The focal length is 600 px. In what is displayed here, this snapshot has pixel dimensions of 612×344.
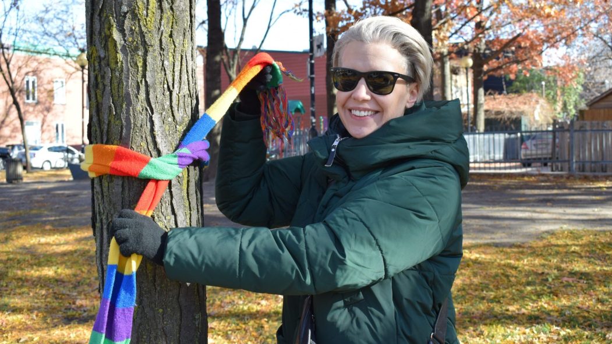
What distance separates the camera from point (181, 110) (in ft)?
7.54

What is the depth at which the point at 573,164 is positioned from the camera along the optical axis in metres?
18.2

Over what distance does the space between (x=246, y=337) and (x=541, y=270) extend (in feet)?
12.2

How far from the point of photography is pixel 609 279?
251 inches

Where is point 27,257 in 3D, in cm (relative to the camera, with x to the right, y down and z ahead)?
(-385, 118, 830)

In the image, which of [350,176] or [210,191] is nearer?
[350,176]

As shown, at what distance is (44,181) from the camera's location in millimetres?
22391

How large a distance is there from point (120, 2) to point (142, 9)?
8 cm

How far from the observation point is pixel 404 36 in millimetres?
2086

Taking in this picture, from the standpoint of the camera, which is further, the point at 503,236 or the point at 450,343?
the point at 503,236

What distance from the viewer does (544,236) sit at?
8820mm

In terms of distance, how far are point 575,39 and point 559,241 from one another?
29.4 meters

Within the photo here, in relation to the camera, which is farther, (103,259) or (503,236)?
(503,236)

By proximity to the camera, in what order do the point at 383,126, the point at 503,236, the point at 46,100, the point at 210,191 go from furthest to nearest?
the point at 46,100 → the point at 210,191 → the point at 503,236 → the point at 383,126

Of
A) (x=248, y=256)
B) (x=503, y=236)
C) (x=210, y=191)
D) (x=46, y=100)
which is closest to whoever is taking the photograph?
(x=248, y=256)

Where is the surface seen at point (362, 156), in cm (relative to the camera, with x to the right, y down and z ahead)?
(19, -5, 200)

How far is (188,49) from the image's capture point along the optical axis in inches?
93.7

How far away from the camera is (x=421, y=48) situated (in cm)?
215

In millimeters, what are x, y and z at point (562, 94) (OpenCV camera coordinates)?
(24491, -7442, 57312)

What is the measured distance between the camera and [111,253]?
190 cm

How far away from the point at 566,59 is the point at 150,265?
1673 inches

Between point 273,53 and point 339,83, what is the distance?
41217 mm

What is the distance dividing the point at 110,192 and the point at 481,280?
204 inches
